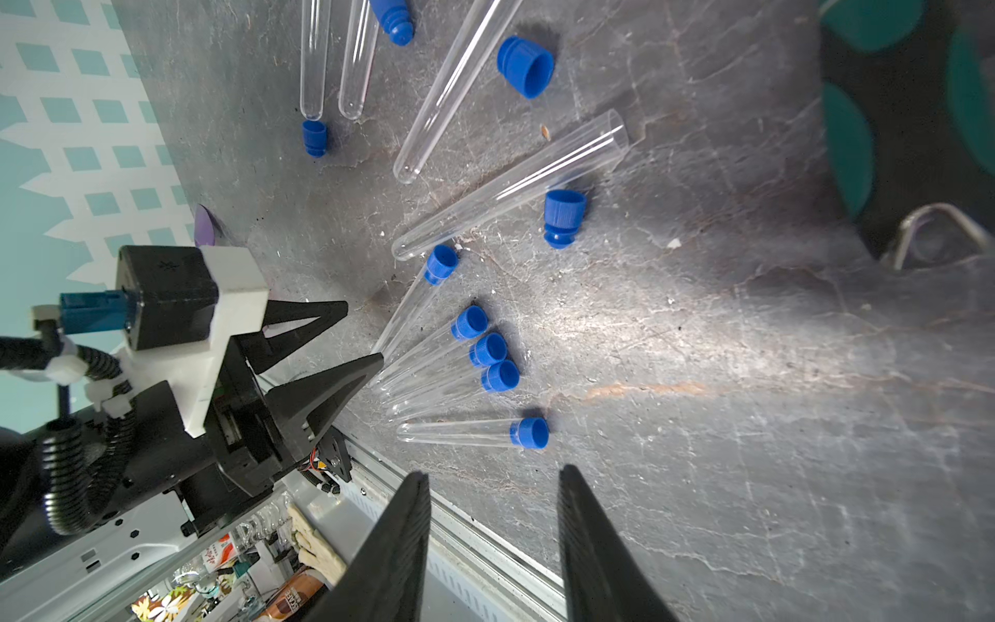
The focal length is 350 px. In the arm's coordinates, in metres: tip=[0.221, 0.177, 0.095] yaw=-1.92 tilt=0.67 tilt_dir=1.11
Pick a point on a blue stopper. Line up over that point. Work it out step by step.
Blue stopper: at (526, 63)
Going straight down, the gripper lands at: (612, 357)
Error right in the image ~ -0.041 m
Error up in the image ~ 0.109 m
Image right, in the arm's axes = (cos(yaw), sin(yaw)) = (cos(-1.92), sin(-1.92)) = (-0.342, -0.940)
Image up, in the arm's axes = (-sin(yaw), cos(yaw)) = (0.940, -0.342)
Move = error right * image right + error up * image up = -0.041 * (-0.342, -0.940) + 0.109 * (0.940, -0.342) = (0.116, 0.001) m
Target = tip + move = (0.221, 0.177) + (0.116, 0.001) = (0.337, 0.178) m
Distance to move = sqrt(0.116**2 + 0.001**2) = 0.116 m
Lined up to begin with (within 0.02 m)? 0.116 >= 0.02, so no
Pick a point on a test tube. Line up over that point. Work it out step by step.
Test tube: at (592, 147)
Going straight down, the gripper lands at: (612, 357)
Error right in the image ~ -0.018 m
Error up in the image ~ 0.083 m
Image right, in the arm's axes = (cos(yaw), sin(yaw)) = (cos(-1.92), sin(-1.92)) = (-0.342, -0.940)
Image up, in the arm's axes = (-sin(yaw), cos(yaw)) = (0.940, -0.342)
Move = error right * image right + error up * image up = -0.018 * (-0.342, -0.940) + 0.083 * (0.940, -0.342) = (0.084, -0.011) m
Target = tip + move = (0.221, 0.177) + (0.084, -0.011) = (0.305, 0.166) m
Distance to move = sqrt(0.084**2 + (-0.011)**2) = 0.085 m
Lined up to begin with (within 0.02 m)? 0.085 >= 0.02, so no
